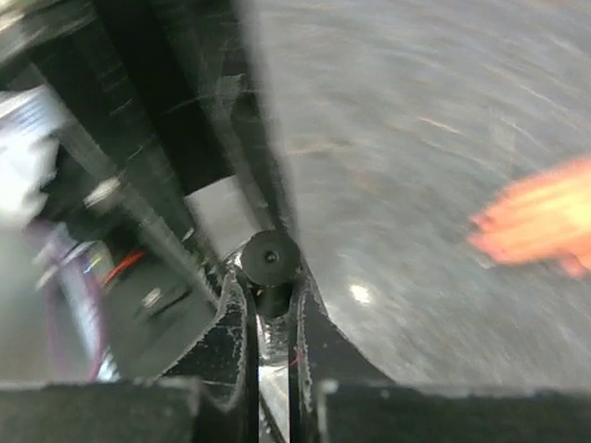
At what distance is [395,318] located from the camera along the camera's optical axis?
1.459 ft

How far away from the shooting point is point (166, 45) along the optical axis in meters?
0.15

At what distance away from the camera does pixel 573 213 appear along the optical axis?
0.42 m

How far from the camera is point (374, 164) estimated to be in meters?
0.50

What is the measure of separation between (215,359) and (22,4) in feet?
0.35

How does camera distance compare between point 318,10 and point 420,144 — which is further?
point 318,10

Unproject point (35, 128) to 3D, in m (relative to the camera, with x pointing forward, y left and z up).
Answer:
(0.397, 0.209, 0.075)

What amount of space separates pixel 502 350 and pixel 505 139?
0.20m

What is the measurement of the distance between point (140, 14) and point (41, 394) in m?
0.13

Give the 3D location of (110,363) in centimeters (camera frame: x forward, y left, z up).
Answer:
(48.9, 18.2, -13.9)

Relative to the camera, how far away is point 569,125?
1.542 feet

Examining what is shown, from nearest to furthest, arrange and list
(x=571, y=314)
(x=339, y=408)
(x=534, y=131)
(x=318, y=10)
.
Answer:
(x=339, y=408) → (x=571, y=314) → (x=534, y=131) → (x=318, y=10)

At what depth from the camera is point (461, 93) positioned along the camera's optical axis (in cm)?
50.7

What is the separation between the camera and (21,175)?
0.38 meters

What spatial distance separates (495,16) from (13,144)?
480 mm

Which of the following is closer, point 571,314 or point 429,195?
point 571,314

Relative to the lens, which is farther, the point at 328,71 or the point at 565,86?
the point at 328,71

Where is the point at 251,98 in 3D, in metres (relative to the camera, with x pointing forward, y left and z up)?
(0.150, 0.013, 0.037)

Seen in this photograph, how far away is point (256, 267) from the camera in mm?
120

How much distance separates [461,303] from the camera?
1.432 feet

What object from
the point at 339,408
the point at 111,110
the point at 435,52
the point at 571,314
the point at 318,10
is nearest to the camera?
the point at 339,408

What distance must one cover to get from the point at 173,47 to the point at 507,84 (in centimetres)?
43.6

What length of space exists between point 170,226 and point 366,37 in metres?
0.47
